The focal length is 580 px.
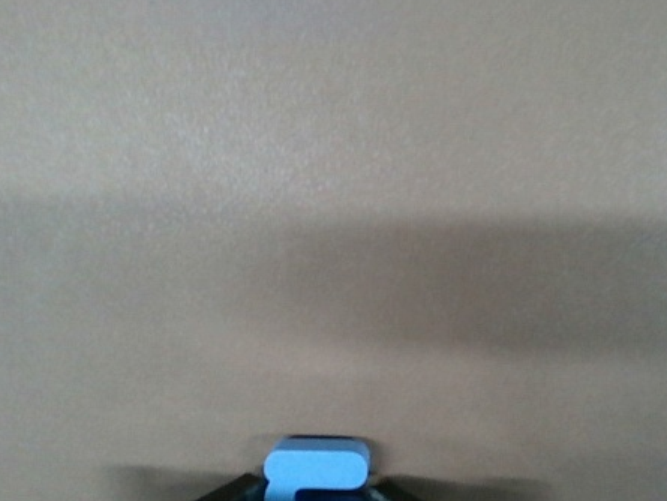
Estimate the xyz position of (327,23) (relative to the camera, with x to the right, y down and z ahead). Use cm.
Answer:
(-0.1, -5.1, 13.4)

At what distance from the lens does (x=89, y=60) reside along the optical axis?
5.57 inches

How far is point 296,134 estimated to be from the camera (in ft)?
0.447

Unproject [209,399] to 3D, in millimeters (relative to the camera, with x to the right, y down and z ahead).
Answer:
(-31, 37, 144)

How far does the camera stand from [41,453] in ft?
0.496

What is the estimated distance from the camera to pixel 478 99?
0.427 ft

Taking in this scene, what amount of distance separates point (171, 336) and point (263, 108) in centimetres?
5.9

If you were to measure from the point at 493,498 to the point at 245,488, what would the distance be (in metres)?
0.060

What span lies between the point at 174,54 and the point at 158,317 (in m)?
0.062

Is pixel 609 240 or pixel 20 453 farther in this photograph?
pixel 20 453

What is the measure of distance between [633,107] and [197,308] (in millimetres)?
110

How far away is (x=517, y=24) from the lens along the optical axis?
128mm

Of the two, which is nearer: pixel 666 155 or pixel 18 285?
pixel 666 155

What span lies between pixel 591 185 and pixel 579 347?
3.7 centimetres

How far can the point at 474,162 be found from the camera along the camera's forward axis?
0.131 m

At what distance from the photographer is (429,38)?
131mm

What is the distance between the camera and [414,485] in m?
0.139

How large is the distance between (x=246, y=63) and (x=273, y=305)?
0.056 m

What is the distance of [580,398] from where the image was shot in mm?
132

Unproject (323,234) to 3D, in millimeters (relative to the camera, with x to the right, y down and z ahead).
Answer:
(-2, -4, 137)
